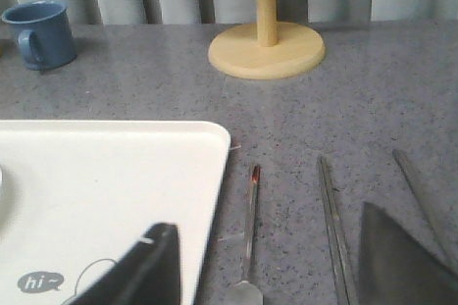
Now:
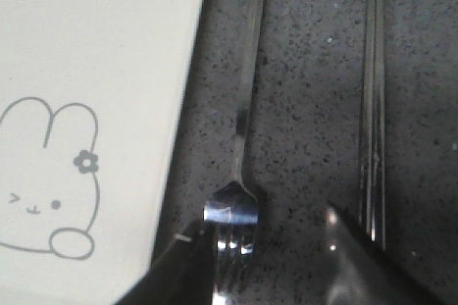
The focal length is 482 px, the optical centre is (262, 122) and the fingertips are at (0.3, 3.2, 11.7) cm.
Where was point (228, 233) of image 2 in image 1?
out of view
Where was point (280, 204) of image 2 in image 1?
[280, 304]
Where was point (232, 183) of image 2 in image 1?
[243, 284]
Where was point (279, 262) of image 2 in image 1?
out of view
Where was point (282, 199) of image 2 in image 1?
[281, 301]
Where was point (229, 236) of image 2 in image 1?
out of view
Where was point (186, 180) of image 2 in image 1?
[210, 297]
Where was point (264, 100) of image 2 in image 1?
[262, 244]
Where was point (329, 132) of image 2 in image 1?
[309, 257]
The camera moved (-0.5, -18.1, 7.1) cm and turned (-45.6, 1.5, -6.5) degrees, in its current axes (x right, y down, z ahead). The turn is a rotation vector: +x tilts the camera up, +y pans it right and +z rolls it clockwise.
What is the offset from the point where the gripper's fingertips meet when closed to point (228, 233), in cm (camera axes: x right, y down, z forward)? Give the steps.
Same point in image 1: out of view, so can't triangulate
Depth ≈ 22.0 cm
Right of the camera = (x − centre x) × depth ÷ focal length = (228 − 262) × 22.0 ÷ 482 = -1.6 cm
Down from the camera = (y − centre y) × depth ÷ focal length = (233 − 122) × 22.0 ÷ 482 = 5.1 cm
Offset = (right, down, depth) − fingertips = (-1.6, 5.1, 22.0) − (0.3, 3.2, 11.7) = (-1.9, 1.9, 10.3) cm
Between the fingers? no
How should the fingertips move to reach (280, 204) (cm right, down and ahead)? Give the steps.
Same point in image 1: (280, 304)
Lens distortion: small
Corrected for the turn = (280, 304) rotated by (45.6, -1.5, 6.5) degrees = (269, -101)
Parallax in y = -101 − 204 = -305 px
Pixels from centre = -101 − 122 = -223 px
Depth = (focal length × move down − pixels from centre × move ahead) ÷ parallax = (482 × (-18.1) − (-223) × 7.1) ÷ (-305) = (-8724.2 − (-1583.3)) ÷ (-305) = -7140.9 ÷ (-305) = 23.4 cm
Right of the camera = (x − centre x) × depth ÷ focal length = (280 − 262) × 23.4 ÷ 482 = 0.9 cm
Down from the camera = (y − centre y) × depth ÷ focal length = (204 − 122) × 23.4 ÷ 482 = 4.0 cm
Offset = (right, down, depth) − fingertips = (0.9, 4.0, 23.4) − (0.3, 3.2, 11.7) = (0.6, 0.8, 11.7) cm
Between the fingers? no
